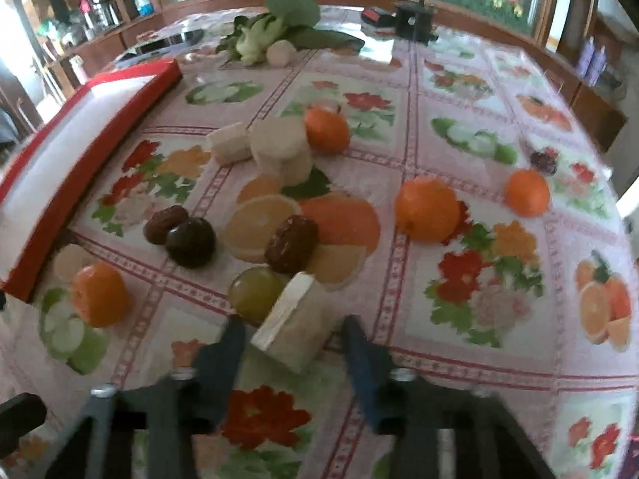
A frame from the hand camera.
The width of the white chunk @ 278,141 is 1.3 inches.
